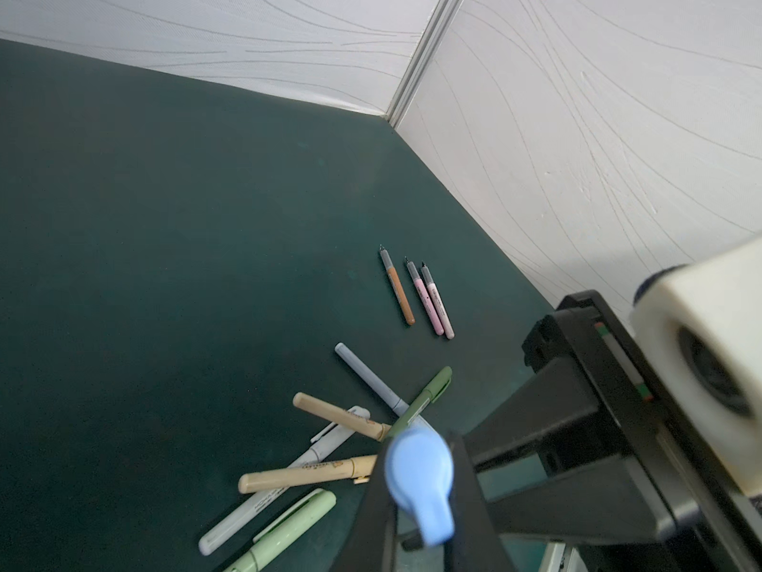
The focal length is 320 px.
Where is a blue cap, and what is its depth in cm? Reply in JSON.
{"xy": [417, 461], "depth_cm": 6.8}
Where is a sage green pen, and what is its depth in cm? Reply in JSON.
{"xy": [436, 386], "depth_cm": 34.2}
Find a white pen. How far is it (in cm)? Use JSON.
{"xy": [325, 442], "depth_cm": 25.6}
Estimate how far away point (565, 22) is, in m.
0.580
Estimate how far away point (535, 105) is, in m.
0.637
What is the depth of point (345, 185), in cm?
51.8
